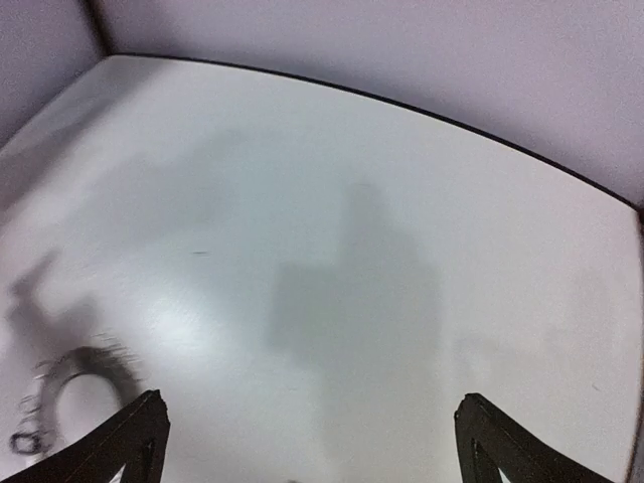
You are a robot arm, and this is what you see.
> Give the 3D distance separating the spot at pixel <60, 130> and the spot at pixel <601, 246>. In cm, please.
87.7 cm.
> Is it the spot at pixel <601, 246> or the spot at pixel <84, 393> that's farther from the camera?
The spot at pixel <601, 246>.
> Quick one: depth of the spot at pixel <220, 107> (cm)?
49.0 cm.
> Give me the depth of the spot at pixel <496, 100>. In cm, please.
40.9 cm.
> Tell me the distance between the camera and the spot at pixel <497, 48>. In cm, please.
35.2 cm.
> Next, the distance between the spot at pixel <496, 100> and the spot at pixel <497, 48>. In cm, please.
7.8 cm.
